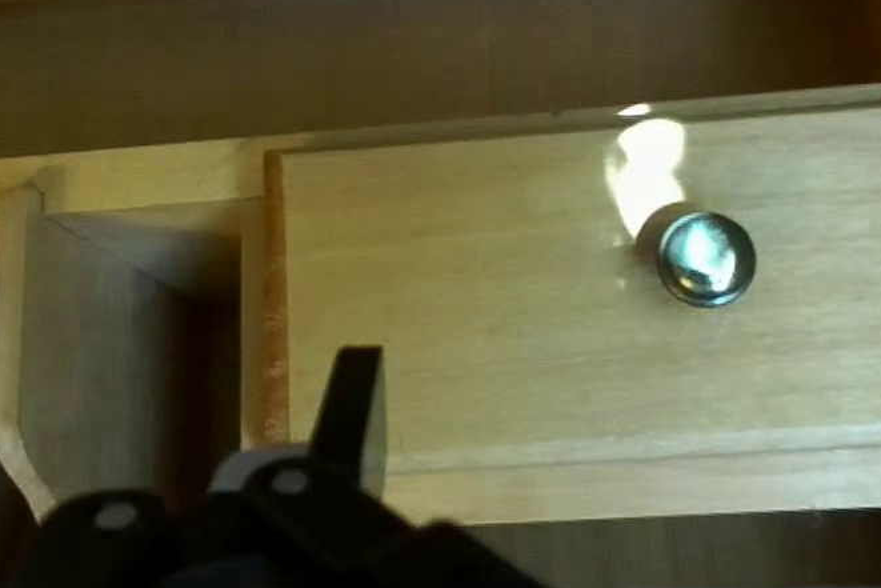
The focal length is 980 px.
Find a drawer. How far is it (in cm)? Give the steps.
Position in the image: (597, 402)
Endpoints: (712, 121), (731, 510)
Size in pixels = sqrt((731 - 712)**2 + (510 - 121)**2) = 389 px
Physical size ~ 9.4 cm
Depth = focal length * physical size / size in pixels = 980 * 9.4 / 389 = 23.7 cm
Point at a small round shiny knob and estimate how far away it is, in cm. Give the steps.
Position in the image: (704, 259)
Endpoints: (656, 259), (756, 259)
Size in pixels = 756 - 656 = 100 px
Physical size ~ 2.2 cm
Depth = focal length * physical size / size in pixels = 980 * 2.2 / 100 = 21.6 cm
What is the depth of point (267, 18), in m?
0.440
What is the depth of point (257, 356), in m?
0.248
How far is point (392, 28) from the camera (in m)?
0.433
